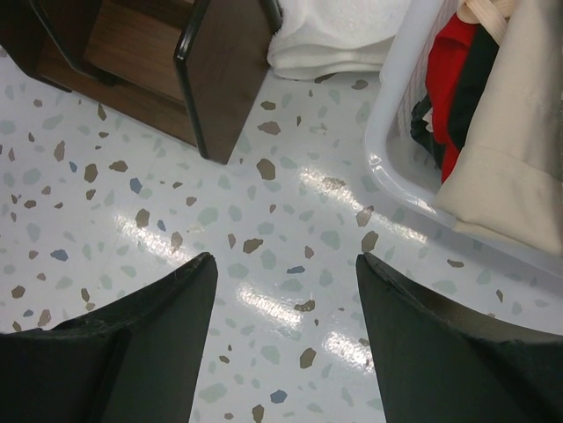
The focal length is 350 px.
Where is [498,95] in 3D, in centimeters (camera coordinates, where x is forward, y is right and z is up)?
(17.6, 10.8, 6.2)

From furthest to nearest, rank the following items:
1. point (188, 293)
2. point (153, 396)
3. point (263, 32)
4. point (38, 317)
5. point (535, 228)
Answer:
point (38, 317) > point (263, 32) > point (535, 228) > point (188, 293) > point (153, 396)

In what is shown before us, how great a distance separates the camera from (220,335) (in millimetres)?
324

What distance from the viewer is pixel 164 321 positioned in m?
0.089

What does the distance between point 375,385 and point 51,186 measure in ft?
1.204

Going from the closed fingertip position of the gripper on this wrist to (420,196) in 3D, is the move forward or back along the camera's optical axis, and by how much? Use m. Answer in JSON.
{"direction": "forward", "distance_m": 0.050}

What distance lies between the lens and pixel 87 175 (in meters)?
0.341

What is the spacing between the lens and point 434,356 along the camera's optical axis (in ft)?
0.236

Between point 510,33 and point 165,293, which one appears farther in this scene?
point 510,33

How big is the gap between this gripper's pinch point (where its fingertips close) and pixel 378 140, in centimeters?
9.9

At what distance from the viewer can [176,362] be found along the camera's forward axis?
98 millimetres

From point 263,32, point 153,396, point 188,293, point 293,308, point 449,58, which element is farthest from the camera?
point 293,308

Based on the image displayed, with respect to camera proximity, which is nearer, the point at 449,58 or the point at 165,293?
the point at 165,293

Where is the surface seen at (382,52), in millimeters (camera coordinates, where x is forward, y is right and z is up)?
(271, 74, 130)

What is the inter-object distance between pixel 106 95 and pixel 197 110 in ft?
0.388

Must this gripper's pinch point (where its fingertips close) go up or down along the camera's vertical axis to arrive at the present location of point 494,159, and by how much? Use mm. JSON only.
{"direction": "up", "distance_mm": 47}

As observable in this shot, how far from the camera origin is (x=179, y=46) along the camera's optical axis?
18.9 cm

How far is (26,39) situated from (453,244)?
0.397 metres

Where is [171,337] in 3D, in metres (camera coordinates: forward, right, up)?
(0.093, -0.032, -0.033)

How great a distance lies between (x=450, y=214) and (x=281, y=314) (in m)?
0.181

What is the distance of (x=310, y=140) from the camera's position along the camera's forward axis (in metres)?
0.313

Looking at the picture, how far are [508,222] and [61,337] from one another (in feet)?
0.622

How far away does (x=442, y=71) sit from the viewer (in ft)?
0.748

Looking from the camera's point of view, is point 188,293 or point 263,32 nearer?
point 188,293

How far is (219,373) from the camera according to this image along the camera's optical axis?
0.325 m

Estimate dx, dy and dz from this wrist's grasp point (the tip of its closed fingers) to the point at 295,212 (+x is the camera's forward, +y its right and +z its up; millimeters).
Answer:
(166, 7, 22)

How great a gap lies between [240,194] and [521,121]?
0.727ft
